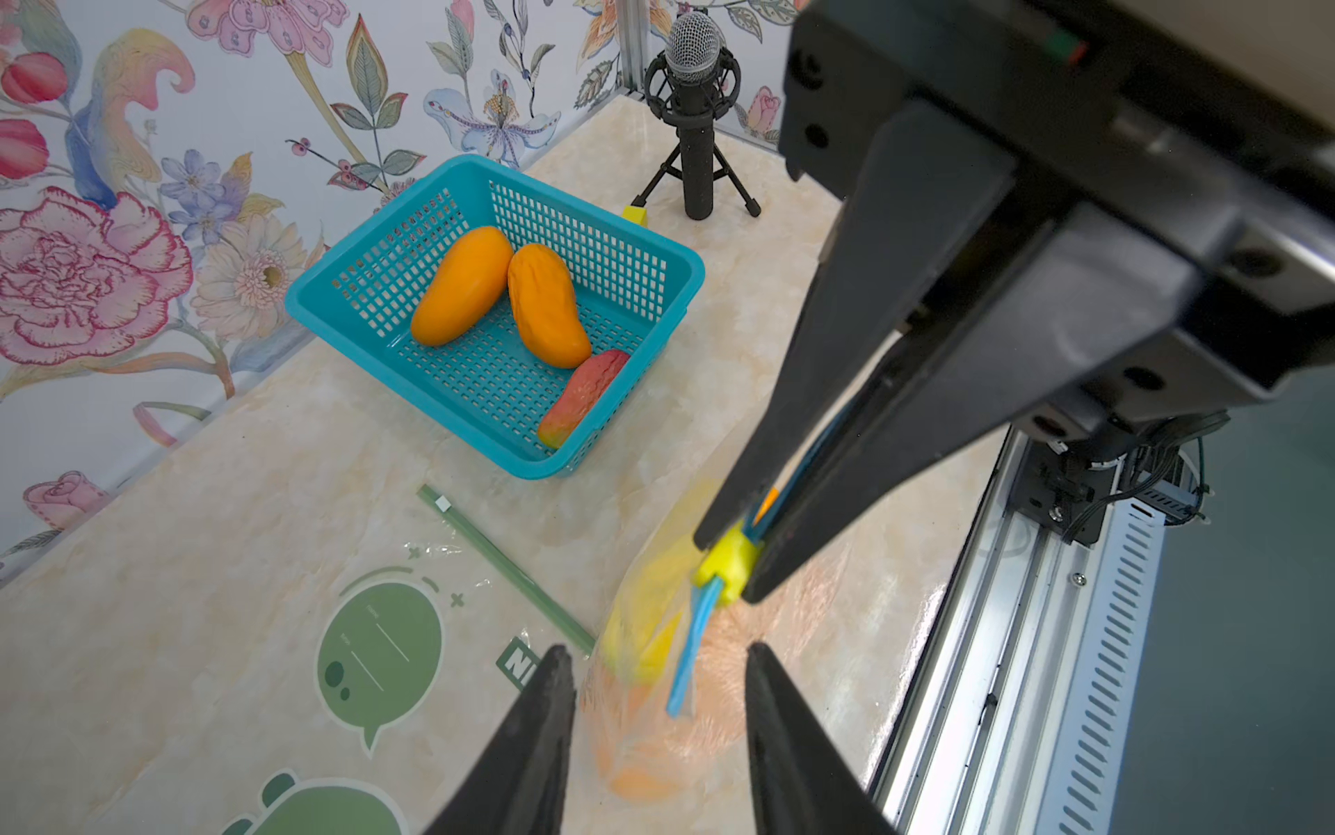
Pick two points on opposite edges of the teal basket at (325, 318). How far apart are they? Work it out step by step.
Real span ≈ 26.3 cm
Edge pixels: (414, 406), (565, 193)
Apparent span = sqrt((565 - 414)^2 + (406 - 193)^2) = 261 px
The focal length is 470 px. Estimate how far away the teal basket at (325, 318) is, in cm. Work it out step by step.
Distance from the camera = focal length * real span / apparent span = 470 * 26.3 / 261 = 47.4 cm
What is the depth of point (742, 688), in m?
0.275
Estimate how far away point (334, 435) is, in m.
0.494
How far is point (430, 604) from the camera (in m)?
0.410
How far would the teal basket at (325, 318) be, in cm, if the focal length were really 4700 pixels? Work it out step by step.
Distance from the camera = focal length * real span / apparent span = 4700 * 26.3 / 261 = 473.6 cm
